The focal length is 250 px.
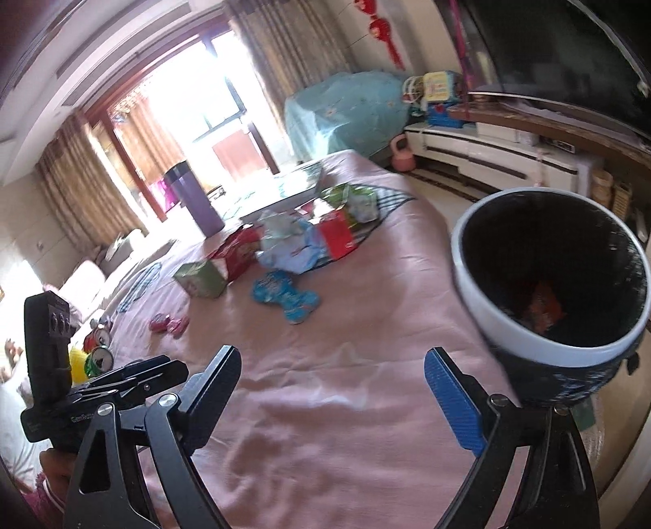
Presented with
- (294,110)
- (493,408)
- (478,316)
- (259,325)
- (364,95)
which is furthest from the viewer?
(294,110)

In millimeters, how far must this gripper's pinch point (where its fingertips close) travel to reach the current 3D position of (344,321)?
80

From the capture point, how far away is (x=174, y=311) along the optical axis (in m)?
0.353

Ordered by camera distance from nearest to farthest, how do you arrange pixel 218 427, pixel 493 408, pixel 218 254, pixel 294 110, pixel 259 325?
pixel 493 408 → pixel 218 427 → pixel 259 325 → pixel 218 254 → pixel 294 110

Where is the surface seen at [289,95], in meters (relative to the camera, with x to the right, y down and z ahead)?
(-0.394, -1.740, 1.884)

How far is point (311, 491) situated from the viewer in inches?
4.50

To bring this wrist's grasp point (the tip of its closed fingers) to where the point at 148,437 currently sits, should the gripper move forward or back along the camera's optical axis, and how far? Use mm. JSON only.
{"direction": "back", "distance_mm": 82}

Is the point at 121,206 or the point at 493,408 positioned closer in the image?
the point at 493,408

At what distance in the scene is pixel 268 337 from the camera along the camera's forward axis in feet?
0.756

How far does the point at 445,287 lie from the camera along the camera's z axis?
0.180m

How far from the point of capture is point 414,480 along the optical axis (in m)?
0.099

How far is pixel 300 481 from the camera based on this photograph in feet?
0.399

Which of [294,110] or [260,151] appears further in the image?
[260,151]

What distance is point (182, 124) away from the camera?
2693mm

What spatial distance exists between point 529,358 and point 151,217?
10.091ft

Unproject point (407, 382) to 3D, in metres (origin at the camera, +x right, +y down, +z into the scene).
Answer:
(0.049, 0.067, 0.146)

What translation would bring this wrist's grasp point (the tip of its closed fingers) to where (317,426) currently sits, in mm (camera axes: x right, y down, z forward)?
(-10, 63, 19)

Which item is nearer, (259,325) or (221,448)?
(221,448)

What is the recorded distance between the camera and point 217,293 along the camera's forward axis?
326 mm

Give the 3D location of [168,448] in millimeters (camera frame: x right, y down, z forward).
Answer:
(-44, 46, 45)

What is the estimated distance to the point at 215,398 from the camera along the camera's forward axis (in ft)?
0.264

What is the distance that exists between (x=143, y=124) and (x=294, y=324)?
164.10 inches

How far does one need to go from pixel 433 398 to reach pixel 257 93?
2653 millimetres

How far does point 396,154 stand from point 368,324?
1620mm

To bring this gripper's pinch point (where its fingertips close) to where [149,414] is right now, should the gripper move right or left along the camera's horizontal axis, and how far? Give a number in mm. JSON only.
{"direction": "left", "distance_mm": 60}

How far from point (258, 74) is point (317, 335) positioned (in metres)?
2.501

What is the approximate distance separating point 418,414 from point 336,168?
0.514 metres
